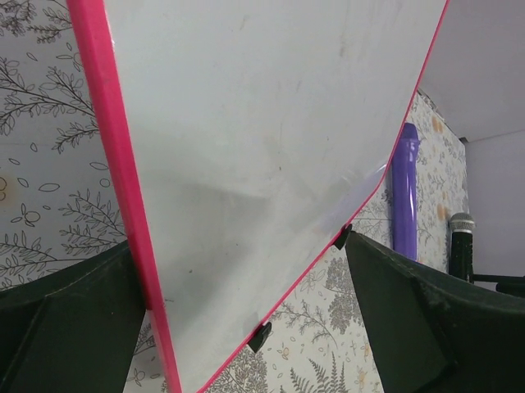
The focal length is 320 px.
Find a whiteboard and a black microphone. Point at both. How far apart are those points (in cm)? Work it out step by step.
Whiteboard: pixel (265, 106), depth ≈ 12.9 cm
Black microphone: pixel (462, 223), depth ≈ 68.3 cm
Offset in the image plane ≈ 44.7 cm
Depth offset = 68.3 - 12.9 = 55.4 cm
Total distance = sqrt(offset in the image plane^2 + depth offset^2) = sqrt(44.7^2 + 55.4^2) = 71.2 cm
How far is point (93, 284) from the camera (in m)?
0.09
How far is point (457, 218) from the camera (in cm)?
69.3
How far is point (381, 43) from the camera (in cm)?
20.3
